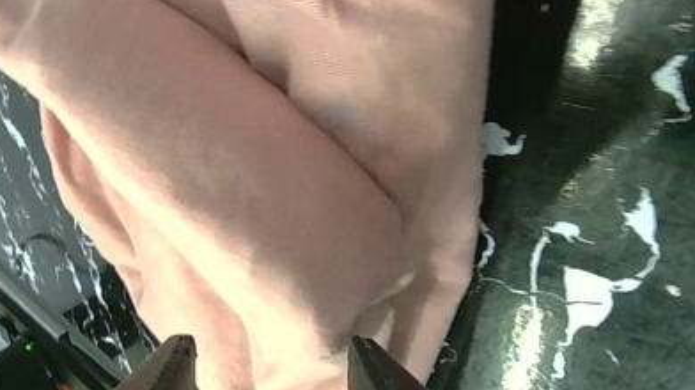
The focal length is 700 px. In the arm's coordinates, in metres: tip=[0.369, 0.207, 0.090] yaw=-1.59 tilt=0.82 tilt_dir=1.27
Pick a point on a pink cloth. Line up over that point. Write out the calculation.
Pink cloth: pixel (242, 11)
Where the gripper would land: (310, 320)
Offset right in the image: about -0.061 m
Offset up in the image: about 0.047 m
Image right, in the arm's axes = (cos(yaw), sin(yaw)) = (cos(-1.59), sin(-1.59)) = (-0.019, -1.000)
Image up, in the arm's axes = (-sin(yaw), cos(yaw)) = (1.000, -0.019)
Move = offset right * image right + offset up * image up = -0.061 * (-0.019, -1.000) + 0.047 * (1.000, -0.019) = (0.048, 0.060) m
Goal = tip + move = (0.369, 0.207) + (0.048, 0.060) = (0.417, 0.267) m
Distance to move = sqrt(0.048^2 + 0.060^2) = 0.077 m
Lined up to begin with (within 0.02 m)? 0.077 >= 0.02, so no
